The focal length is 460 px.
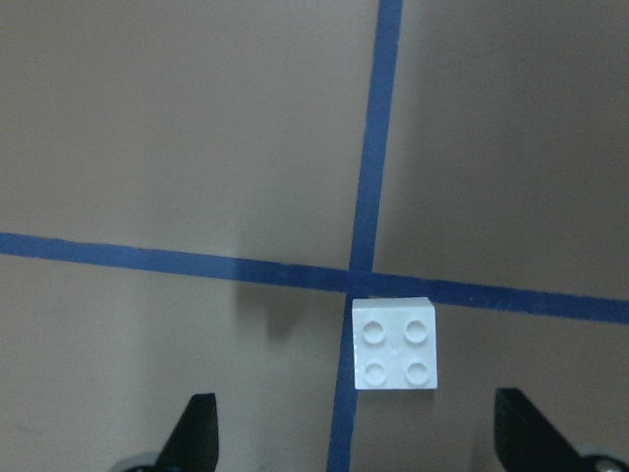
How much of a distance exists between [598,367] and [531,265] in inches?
1.96

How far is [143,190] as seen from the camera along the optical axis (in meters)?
0.187

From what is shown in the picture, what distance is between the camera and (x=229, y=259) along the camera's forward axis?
0.615ft

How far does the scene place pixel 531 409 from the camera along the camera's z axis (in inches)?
5.07

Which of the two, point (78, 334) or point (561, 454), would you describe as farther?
point (78, 334)

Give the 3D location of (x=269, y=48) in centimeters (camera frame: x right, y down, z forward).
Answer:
(-1.9, -7.6, 18.4)

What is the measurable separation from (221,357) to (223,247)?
0.150 feet

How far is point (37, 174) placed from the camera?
0.624 ft

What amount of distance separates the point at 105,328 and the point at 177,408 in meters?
0.045

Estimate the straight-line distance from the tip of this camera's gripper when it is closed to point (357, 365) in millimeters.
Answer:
20

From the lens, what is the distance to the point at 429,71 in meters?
0.180

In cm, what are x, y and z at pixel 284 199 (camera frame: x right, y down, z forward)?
(-1.3, -1.6, 18.4)

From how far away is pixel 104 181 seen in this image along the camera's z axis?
18.8 centimetres

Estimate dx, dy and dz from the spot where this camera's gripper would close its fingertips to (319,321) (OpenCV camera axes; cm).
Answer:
(-1.1, -2.3, 2.7)

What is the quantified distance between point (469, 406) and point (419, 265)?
61 mm

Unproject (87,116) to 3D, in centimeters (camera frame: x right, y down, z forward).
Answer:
(-9.4, -5.0, 18.8)

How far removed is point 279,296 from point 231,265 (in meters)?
0.024

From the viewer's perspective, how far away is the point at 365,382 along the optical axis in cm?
14.7

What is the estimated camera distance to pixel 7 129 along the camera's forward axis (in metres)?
0.191

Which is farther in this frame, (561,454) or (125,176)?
(125,176)

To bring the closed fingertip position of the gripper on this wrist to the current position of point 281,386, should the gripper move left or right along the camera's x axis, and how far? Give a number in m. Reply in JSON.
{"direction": "left", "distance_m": 0.027}

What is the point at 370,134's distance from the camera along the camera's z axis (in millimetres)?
181

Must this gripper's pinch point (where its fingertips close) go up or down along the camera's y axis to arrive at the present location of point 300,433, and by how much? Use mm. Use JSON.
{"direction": "down", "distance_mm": 24}
